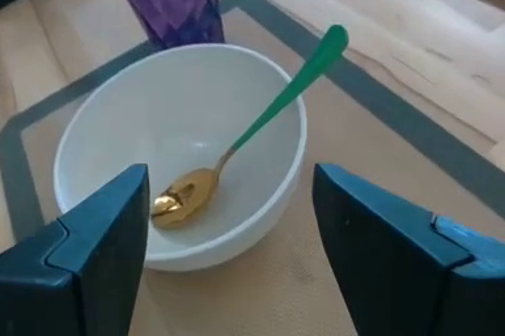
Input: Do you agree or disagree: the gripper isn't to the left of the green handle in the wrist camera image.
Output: disagree
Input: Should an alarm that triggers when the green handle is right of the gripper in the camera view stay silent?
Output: no
